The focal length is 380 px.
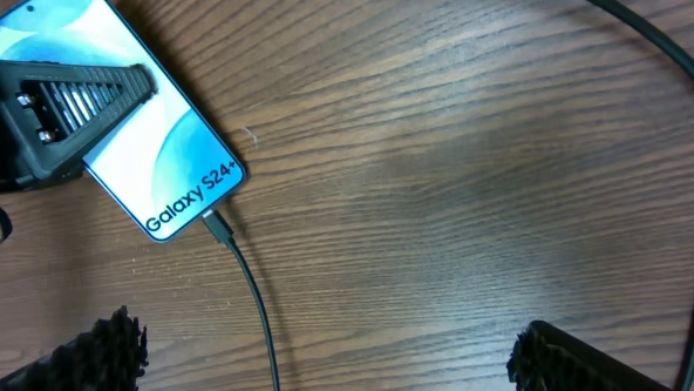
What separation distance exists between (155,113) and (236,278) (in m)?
0.131

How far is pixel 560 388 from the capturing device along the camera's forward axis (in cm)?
8.1

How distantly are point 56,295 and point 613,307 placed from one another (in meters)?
0.474

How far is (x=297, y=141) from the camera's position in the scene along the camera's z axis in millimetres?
240

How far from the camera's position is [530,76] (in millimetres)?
188

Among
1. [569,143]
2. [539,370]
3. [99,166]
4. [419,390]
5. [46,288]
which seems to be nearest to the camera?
[539,370]

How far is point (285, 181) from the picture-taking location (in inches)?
9.89

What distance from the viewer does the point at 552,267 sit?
0.207m

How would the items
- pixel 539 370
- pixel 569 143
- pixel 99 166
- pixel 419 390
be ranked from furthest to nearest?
1. pixel 419 390
2. pixel 99 166
3. pixel 569 143
4. pixel 539 370

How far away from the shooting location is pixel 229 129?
0.839ft

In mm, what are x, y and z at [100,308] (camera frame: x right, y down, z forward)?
(-238, 108, 358)

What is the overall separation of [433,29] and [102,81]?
0.189 meters

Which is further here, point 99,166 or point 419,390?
point 419,390

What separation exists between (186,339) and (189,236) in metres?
0.101

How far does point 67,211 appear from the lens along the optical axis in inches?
13.31

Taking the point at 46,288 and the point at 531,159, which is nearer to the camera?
the point at 531,159

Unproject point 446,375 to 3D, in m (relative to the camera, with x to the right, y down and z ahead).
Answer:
(0.064, 0.116, 0.246)

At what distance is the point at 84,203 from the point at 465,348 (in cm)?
32.8

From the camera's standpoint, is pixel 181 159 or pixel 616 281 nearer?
pixel 616 281

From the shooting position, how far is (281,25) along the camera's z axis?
22.4 cm

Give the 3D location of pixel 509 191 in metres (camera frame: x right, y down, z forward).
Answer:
(0.087, -0.002, 0.205)

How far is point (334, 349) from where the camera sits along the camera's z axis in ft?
0.895

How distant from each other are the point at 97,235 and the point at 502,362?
0.338m
